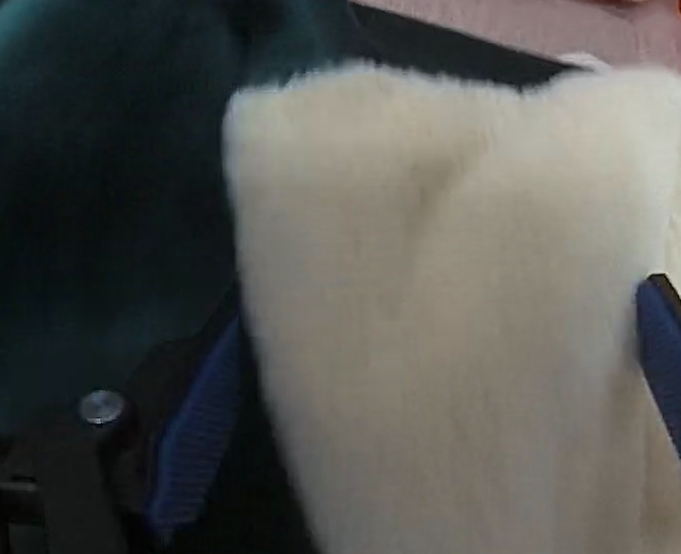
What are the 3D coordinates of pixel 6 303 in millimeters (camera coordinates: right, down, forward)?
(-60, 8, 102)

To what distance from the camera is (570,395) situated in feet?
0.372

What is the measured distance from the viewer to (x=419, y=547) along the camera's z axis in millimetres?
108

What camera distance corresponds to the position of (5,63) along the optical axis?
99 mm

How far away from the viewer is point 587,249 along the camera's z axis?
0.117m

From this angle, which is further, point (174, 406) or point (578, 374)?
point (578, 374)

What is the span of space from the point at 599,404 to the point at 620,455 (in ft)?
0.040

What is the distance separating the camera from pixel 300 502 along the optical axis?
0.364 feet

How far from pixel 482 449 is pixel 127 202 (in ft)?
0.258

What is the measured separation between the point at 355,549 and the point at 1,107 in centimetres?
10.0

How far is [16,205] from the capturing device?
0.102 meters

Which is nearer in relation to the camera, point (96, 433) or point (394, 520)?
point (96, 433)

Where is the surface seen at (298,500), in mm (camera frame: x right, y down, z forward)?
(-9, 41, 111)

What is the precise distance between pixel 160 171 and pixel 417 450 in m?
0.069

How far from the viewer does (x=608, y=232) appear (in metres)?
0.118

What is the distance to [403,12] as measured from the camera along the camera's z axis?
0.163m

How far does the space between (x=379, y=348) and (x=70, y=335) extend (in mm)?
56

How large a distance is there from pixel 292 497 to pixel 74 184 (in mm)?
68

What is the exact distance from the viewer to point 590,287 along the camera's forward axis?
0.116 m

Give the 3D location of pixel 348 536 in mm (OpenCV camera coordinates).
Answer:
(0, 48, 109)
